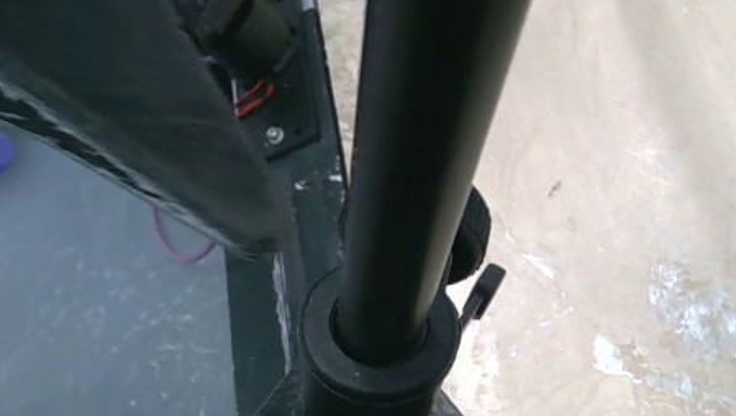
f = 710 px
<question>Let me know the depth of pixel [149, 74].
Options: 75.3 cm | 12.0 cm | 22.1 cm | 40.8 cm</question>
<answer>12.0 cm</answer>
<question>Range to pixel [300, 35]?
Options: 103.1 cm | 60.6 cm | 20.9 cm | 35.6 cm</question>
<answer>60.6 cm</answer>
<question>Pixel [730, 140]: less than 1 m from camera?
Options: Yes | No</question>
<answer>Yes</answer>
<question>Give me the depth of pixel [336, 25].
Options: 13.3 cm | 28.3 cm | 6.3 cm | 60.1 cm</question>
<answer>60.1 cm</answer>
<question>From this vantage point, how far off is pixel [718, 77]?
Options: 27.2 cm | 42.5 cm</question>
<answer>42.5 cm</answer>
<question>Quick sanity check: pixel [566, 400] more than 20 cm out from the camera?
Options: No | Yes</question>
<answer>Yes</answer>
